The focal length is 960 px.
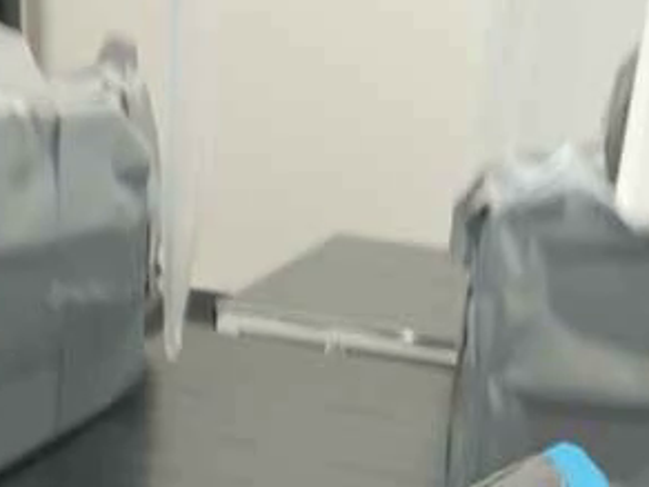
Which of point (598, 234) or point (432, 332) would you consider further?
point (432, 332)

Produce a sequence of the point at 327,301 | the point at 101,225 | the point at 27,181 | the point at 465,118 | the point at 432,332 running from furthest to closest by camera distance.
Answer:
1. the point at 465,118
2. the point at 327,301
3. the point at 432,332
4. the point at 101,225
5. the point at 27,181

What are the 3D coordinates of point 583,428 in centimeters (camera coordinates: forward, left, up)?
(22.0, -6.1, -4.3)

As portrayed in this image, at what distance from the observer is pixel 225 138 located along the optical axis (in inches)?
45.54

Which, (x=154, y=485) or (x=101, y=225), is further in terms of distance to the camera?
(x=101, y=225)

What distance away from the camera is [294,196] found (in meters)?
1.140

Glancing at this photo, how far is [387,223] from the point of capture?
110.7 centimetres

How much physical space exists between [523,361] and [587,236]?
0.106 feet

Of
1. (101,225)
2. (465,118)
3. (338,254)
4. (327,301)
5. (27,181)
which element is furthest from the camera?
(465,118)

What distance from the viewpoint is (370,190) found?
1.108 meters

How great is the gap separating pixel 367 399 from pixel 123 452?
0.106m

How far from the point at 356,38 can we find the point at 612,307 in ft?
2.957

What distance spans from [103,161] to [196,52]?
99 mm

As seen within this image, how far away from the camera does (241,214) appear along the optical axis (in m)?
1.167

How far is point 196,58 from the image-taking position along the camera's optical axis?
0.858ft

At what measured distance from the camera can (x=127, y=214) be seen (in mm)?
367

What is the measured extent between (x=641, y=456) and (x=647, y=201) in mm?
62

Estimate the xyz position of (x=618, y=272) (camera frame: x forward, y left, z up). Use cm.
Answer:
(21.2, -6.6, -0.6)

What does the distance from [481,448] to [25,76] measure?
0.247 metres

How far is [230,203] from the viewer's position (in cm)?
116.8

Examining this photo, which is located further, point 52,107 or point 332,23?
point 332,23

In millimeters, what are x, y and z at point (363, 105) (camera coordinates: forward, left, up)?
(1095, -44, 151)

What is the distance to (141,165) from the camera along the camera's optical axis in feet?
1.226
